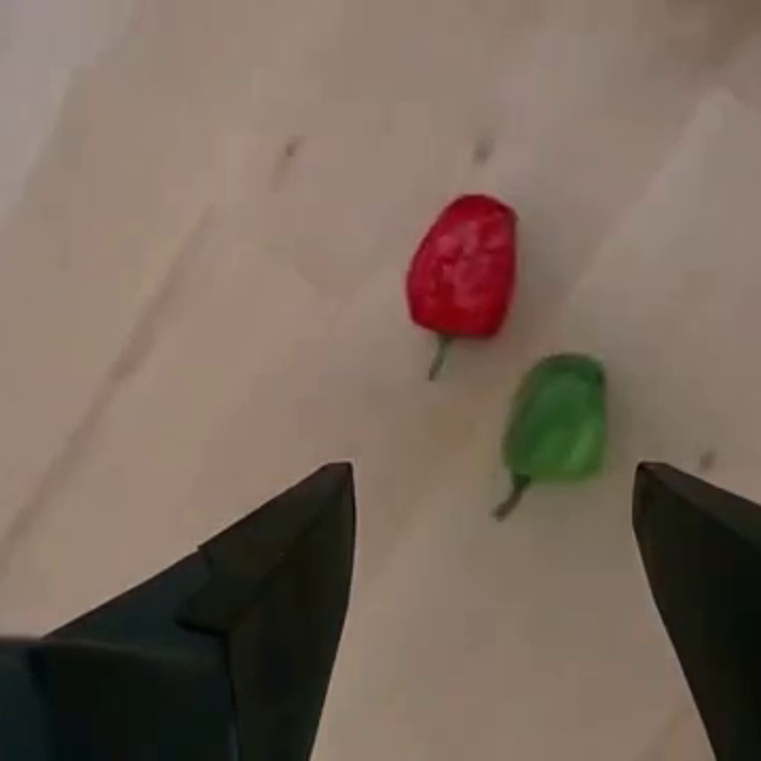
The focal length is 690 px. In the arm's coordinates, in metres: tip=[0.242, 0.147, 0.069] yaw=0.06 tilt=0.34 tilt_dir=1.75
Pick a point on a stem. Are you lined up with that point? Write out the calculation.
Stem: pixel (506, 506)
Spot straight below the gripper: (486, 458)
Gap right in the picture ≈ 0.005 m
Gap up in the picture ≈ -0.013 m
Picture right, in the arm's axes = (cos(yaw), sin(yaw)) = (cos(0.06), sin(0.06)) = (0.998, 0.060)
Picture up, in the arm's axes = (-sin(yaw), cos(yaw)) = (-0.060, 0.998)
Move = gap right × picture right + gap up × picture up = 0.005 × (0.998, 0.060) + (-0.013) × (-0.060, 0.998) = (0.006, -0.013) m
Target = tip + move = (0.242, 0.147) + (0.006, -0.013) = (0.248, 0.134) m
Length of the move = √(0.006² + (-0.013)²) = 0.014 m
Lined up (within 0.02 m)? 0.014 < 0.02, so yes
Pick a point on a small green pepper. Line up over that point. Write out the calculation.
Small green pepper: pixel (559, 415)
Spot straight below the gripper: (486, 458)
Gap right in the picture ≈ 0.016 m
Gap up in the picture ≈ 0.012 m
Picture right, in the arm's axes = (cos(yaw), sin(yaw)) = (cos(0.06), sin(0.06)) = (0.998, 0.060)
Picture up, in the arm's axes = (-sin(yaw), cos(yaw)) = (-0.060, 0.998)
Move = gap right × picture right + gap up × picture up = 0.016 × (0.998, 0.060) + 0.012 × (-0.060, 0.998) = (0.015, 0.013) m
Target = tip + move = (0.242, 0.147) + (0.015, 0.013) = (0.257, 0.160) m
Length of the move = √(0.015² + 0.013²) = 0.01985 m
Lined up already (within 0.02 m)? 0.01985 < 0.02, so yes
